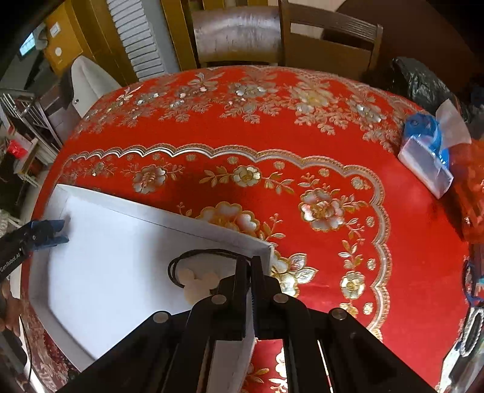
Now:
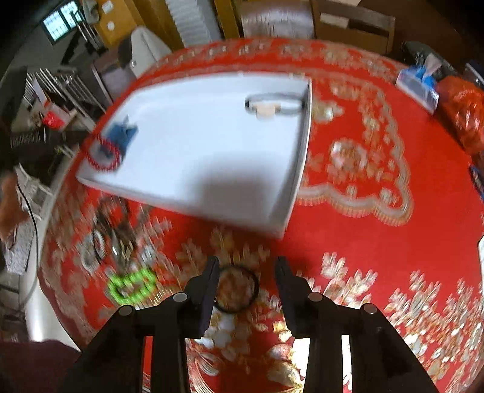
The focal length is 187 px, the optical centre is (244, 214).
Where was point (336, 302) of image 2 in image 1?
out of view
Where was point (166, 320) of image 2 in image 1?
on the gripper
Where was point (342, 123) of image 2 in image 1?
[307, 303]
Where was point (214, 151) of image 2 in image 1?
hidden
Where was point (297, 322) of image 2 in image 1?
on the gripper
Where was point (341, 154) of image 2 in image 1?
hidden
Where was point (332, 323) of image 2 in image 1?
on the gripper
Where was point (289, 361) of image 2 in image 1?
out of view
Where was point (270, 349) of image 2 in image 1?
out of view
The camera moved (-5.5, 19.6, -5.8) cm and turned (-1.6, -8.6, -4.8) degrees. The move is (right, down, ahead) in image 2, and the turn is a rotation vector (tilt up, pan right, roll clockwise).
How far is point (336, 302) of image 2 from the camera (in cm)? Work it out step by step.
In image 1: out of view, so can't triangulate
Depth by eye: about 13.0 cm
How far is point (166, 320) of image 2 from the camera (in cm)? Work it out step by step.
In image 1: it moves with the camera, so can't triangulate
Depth by eye: about 6.1 cm
